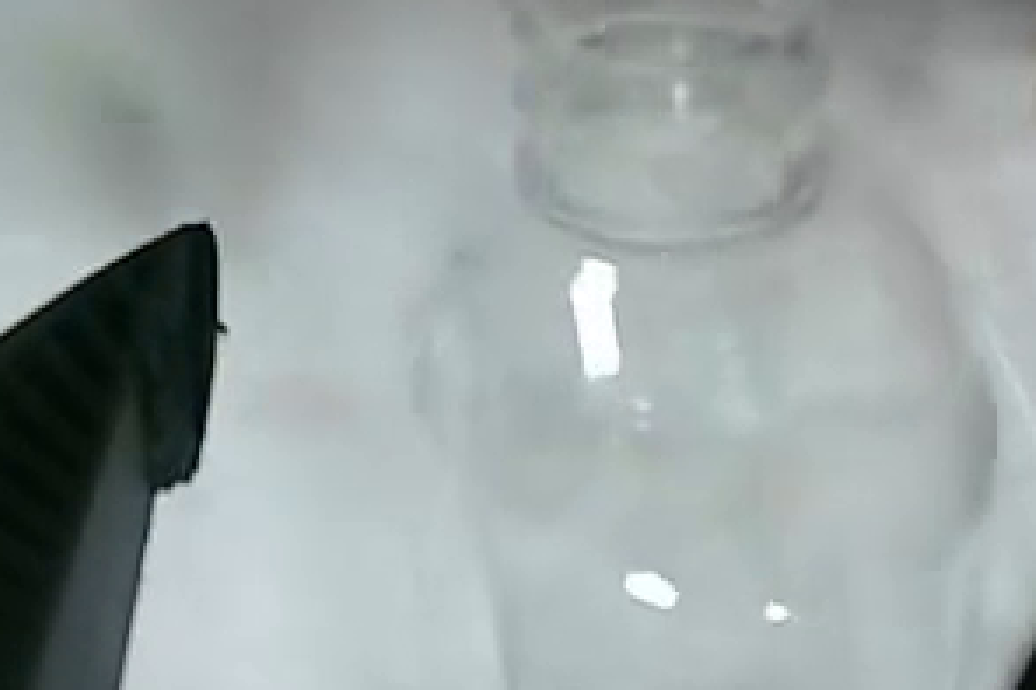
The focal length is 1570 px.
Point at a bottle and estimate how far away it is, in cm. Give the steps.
Pixel: (701, 387)
Endpoints: (454, 474), (991, 424)
Apparent span = √((991 - 454)² + (474 - 424)²) = 539 px
True span ≈ 6.0 cm
Distance = focal length · true span / apparent span = 1570 · 6.0 / 539 = 17.5 cm
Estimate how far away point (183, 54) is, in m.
0.149
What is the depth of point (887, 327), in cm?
16.9
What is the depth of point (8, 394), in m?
0.115
